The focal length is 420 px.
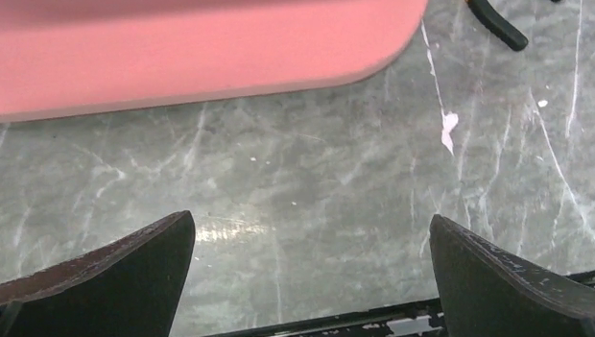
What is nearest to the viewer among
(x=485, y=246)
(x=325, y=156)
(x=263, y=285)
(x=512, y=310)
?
(x=512, y=310)

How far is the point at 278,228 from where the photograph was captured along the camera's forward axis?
0.30 meters

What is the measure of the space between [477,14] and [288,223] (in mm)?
231

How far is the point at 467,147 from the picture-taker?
0.31 m

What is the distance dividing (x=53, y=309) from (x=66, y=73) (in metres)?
0.26

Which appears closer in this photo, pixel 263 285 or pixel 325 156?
pixel 263 285

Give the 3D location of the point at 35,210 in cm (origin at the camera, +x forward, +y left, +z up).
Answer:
(29.9, 18.2, -3.0)

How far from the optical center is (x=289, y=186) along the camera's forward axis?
304mm

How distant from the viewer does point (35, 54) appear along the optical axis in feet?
0.97

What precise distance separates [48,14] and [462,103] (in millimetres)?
311

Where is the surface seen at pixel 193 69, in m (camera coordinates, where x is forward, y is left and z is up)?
(0.293, 0.071, 0.068)

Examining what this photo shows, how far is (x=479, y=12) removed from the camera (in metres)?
0.33

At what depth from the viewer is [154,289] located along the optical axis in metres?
0.12

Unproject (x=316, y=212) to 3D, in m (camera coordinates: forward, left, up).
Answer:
(0.299, -0.014, -0.032)

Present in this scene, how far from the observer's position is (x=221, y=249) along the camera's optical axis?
0.29 m

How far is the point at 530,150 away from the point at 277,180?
19.7 centimetres

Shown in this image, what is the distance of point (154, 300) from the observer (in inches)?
4.66

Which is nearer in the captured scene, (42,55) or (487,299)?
(487,299)

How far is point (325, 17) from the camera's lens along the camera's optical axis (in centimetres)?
30.4

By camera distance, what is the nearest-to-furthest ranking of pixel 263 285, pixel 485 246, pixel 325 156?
pixel 485 246, pixel 263 285, pixel 325 156

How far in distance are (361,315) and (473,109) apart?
0.18m

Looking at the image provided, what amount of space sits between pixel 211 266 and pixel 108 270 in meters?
0.20

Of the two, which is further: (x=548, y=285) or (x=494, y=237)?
(x=494, y=237)
